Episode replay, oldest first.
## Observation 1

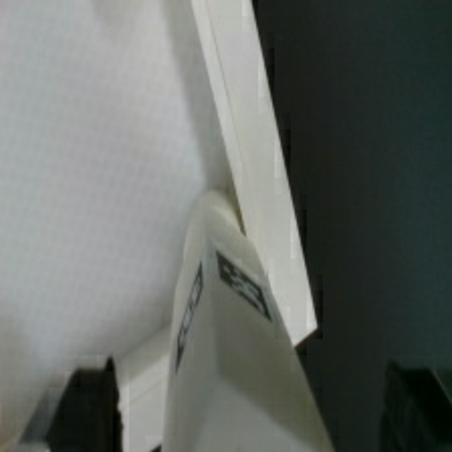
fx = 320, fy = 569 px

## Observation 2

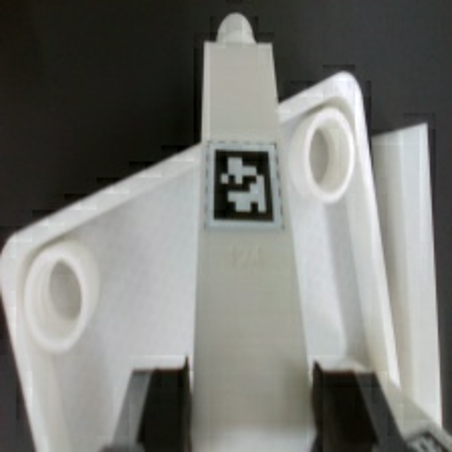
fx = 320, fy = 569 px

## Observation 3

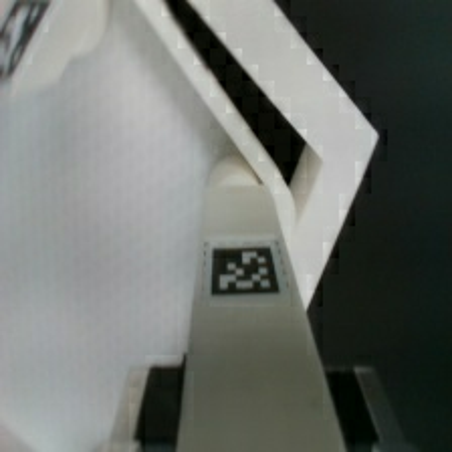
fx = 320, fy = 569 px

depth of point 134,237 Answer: 19.3 centimetres.
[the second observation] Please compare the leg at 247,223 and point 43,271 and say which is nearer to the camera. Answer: The leg at 247,223.
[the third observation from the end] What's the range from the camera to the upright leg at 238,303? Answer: 9.6 centimetres.
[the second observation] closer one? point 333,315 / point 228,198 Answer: Point 228,198.
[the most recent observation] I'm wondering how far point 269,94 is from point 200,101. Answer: 4.4 centimetres.
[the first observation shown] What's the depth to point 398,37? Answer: 19.3 centimetres.
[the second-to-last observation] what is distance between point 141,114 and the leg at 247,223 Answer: 12.5 centimetres.
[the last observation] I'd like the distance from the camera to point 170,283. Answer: 19.9 centimetres.
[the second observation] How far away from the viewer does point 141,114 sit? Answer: 20.1 centimetres.
